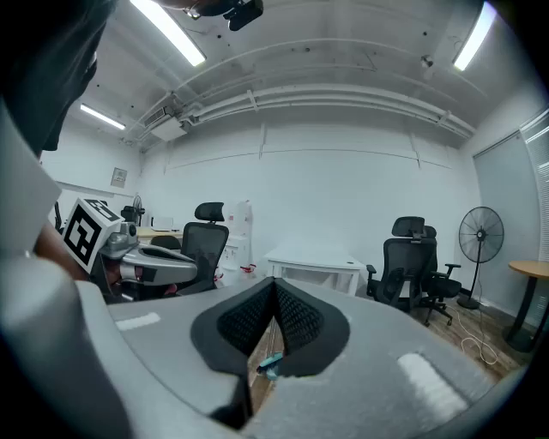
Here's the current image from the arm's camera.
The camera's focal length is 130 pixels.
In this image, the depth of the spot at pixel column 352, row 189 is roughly 145 centimetres.
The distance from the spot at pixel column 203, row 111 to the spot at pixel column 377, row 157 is 263 centimetres.
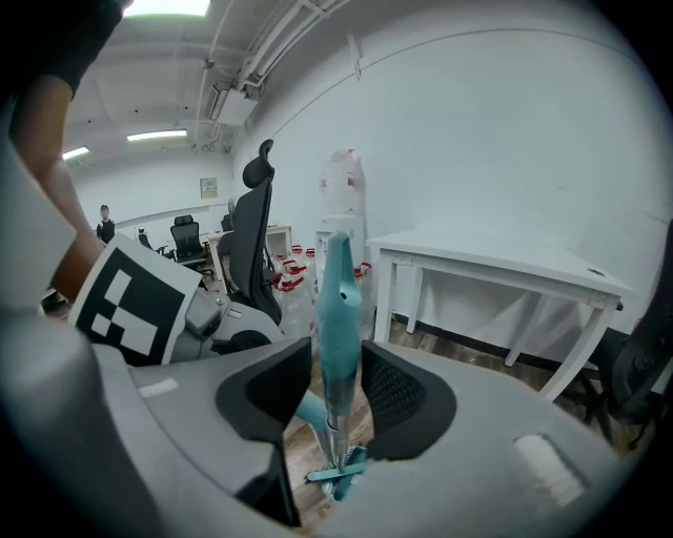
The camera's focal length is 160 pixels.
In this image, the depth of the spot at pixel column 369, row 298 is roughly 99 centimetres.
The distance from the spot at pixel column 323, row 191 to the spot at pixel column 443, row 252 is 94 centimetres.
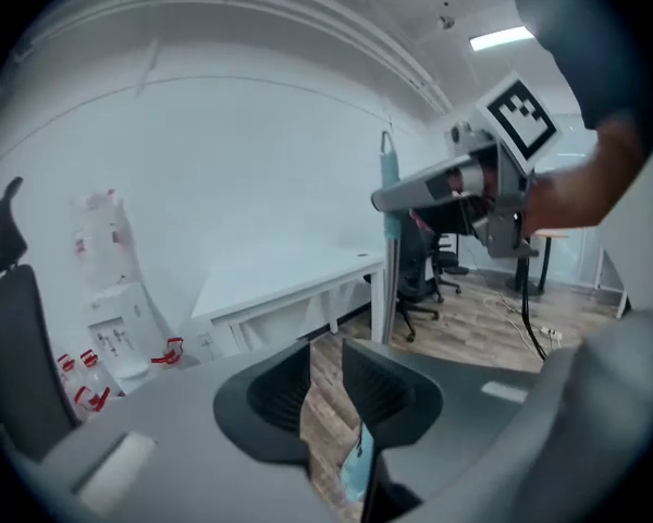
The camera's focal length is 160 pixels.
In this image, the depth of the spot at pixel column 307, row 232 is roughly 117 centimetres.
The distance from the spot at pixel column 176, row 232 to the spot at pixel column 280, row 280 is 70 centimetres.
